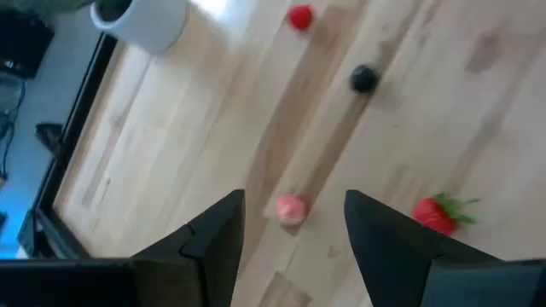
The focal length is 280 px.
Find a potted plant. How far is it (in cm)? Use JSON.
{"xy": [145, 22], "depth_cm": 34.3}
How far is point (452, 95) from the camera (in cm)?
23.2
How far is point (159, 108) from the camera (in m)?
0.388
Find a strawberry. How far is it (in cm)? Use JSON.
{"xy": [437, 211], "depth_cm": 20.6}
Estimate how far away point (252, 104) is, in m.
0.320
